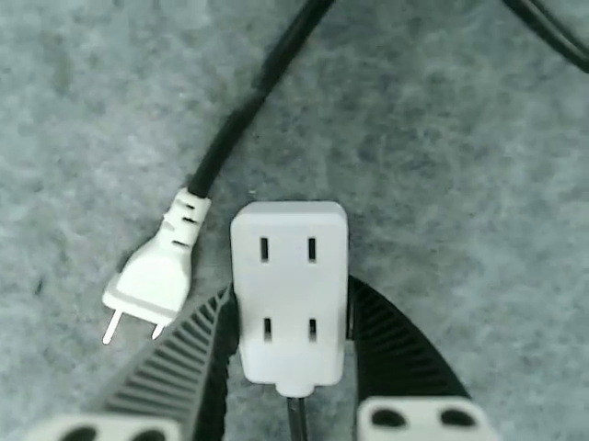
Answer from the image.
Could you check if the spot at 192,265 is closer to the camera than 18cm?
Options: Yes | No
Yes
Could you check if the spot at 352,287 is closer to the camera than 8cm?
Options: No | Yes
No
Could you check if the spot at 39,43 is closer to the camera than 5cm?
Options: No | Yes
No
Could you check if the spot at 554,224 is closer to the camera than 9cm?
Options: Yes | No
No
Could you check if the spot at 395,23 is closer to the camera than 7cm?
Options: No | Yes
No
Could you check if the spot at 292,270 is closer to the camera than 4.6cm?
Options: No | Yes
No
